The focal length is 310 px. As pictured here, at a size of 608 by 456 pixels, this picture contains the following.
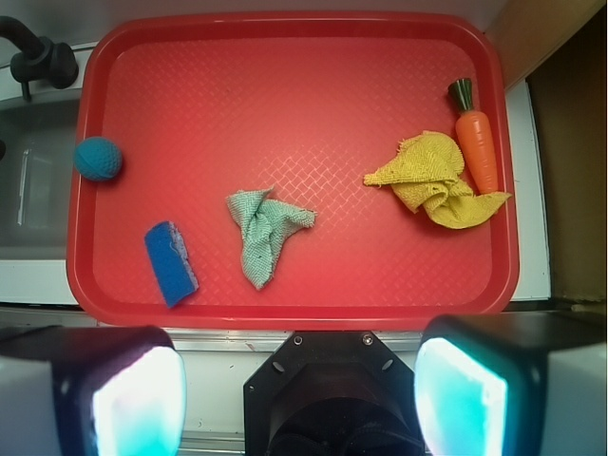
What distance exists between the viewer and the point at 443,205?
0.288 meters

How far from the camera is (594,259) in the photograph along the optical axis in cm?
25.4

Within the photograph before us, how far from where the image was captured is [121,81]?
1.081 feet

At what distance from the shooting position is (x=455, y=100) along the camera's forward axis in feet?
1.009

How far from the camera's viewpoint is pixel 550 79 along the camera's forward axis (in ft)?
0.951

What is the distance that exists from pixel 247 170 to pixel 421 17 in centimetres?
24.2

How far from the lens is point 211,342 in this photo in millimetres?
301

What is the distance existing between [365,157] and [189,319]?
23.0 centimetres

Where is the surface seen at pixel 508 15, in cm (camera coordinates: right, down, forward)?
(22.1, -21.8, 28.3)

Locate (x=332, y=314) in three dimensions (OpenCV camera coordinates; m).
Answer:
(0.040, 0.075, 0.286)

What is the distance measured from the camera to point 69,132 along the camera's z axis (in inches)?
13.26

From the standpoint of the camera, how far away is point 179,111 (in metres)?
0.323

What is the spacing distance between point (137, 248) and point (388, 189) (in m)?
0.256

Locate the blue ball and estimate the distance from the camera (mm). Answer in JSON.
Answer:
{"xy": [99, 159], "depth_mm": 289}

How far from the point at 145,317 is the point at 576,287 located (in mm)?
411
